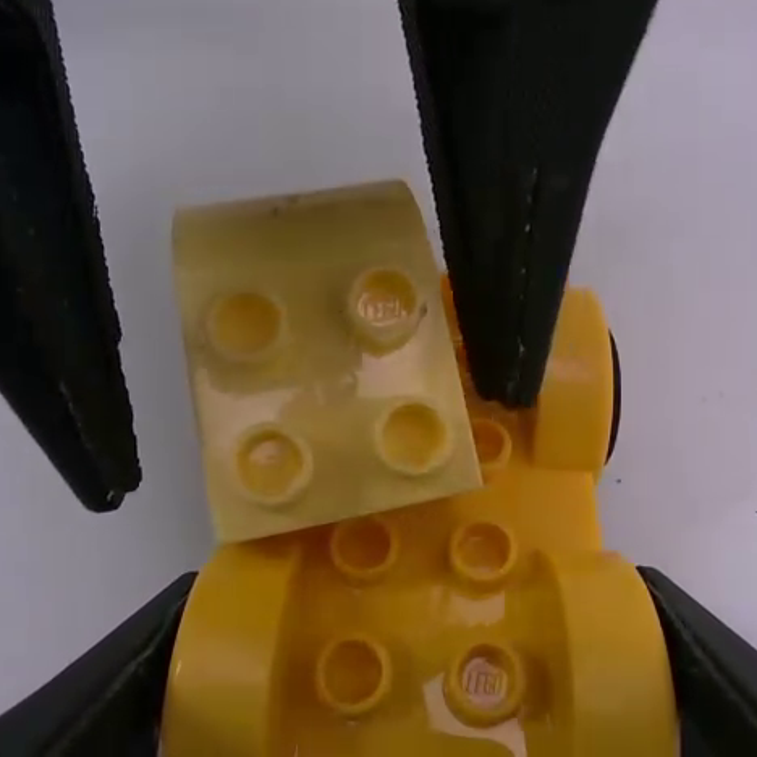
The breadth of the pale yellow block is about three centimetres.
